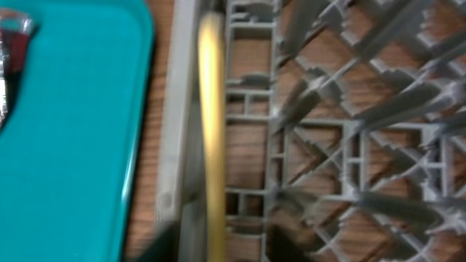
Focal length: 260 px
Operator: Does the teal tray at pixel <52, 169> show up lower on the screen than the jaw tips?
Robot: No.
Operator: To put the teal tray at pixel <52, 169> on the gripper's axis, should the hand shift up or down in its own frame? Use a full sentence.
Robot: To aim directly at the teal tray at pixel <52, 169>, the end effector must shift, in its own frame, down.
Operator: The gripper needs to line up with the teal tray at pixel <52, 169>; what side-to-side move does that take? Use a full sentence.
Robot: The lateral shift required before the jaws line up with the teal tray at pixel <52, 169> is 14.2 cm to the left.
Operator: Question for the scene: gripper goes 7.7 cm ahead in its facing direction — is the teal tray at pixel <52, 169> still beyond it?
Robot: Yes
